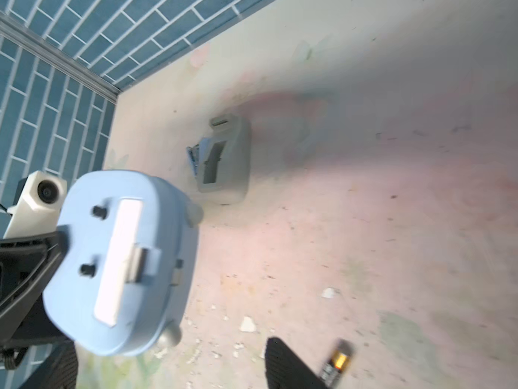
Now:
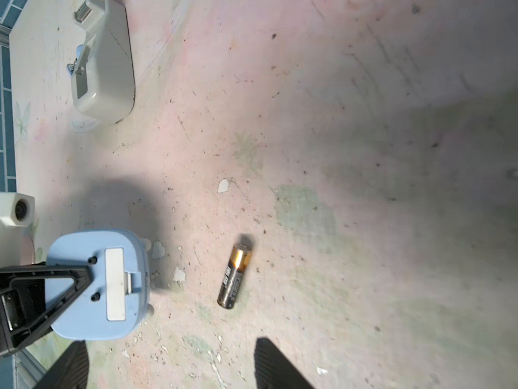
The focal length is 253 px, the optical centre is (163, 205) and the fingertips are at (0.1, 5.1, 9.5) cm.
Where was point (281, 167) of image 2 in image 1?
[389, 297]
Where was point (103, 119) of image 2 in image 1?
[211, 198]
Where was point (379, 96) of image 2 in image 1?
[488, 275]
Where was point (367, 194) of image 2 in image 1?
[471, 346]
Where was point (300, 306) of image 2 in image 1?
out of view
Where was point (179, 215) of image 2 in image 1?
[277, 302]
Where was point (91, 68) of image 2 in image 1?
[222, 165]
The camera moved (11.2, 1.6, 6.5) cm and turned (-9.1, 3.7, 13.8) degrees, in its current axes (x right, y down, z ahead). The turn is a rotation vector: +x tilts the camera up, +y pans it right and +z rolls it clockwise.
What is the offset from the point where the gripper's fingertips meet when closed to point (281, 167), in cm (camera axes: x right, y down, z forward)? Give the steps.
Match in image 1: (389, 297)
Lens distortion: small
Without the rotation = (389, 297) rotated by (9.1, -3.7, -13.8) degrees = (365, 201)
Disparity in x = 365 − 281 = 84 px
Pixels from centre = 365 − 163 = 202 px
Depth = (focal length × move right − pixels from centre × move ahead) ÷ disparity = (253 × 11.2 − 202 × 6.5) ÷ 84 = (2833.6 − 1313) ÷ 84 = 1520.6 ÷ 84 = 18.1 cm
Right of the camera = (x − centre x) × depth ÷ focal length = (281 − 163) × 18.1 ÷ 253 = 8.4 cm
Down from the camera = (y − centre y) × depth ÷ focal length = (167 − 205) × 18.1 ÷ 253 = -2.7 cm
From the fingertips = (right, down, depth) − fingertips = (8.4, -2.7, 18.1) − (0.1, 5.1, 9.5) = (8.3, -7.8, 8.6) cm
If I closed now, would that point be between the fingertips? no
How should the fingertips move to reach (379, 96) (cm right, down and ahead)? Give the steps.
Match in image 1: (488, 275)
Lens distortion: small
Without the rotation = (488, 275) rotated by (9.1, -3.7, -13.8) degrees = (448, 160)
Disparity in x = 448 − 379 = 69 px
Pixels from centre = 448 − 163 = 285 px
Depth = (focal length × move right − pixels from centre × move ahead) ÷ disparity = (253 × 11.2 − 285 × 6.5) ÷ 69 = (2833.6 − 1852.5) ÷ 69 = 981.1 ÷ 69 = 14.2 cm
Right of the camera ≈ 12.1 cm
Down from the camera ≈ -5.8 cm
From the fingertips = (right, down, depth) − fingertips = (12.1, -5.8, 14.2) − (0.1, 5.1, 9.5) = (12.0, -10.9, 4.7) cm
If I closed now, would that point be between the fingertips? no
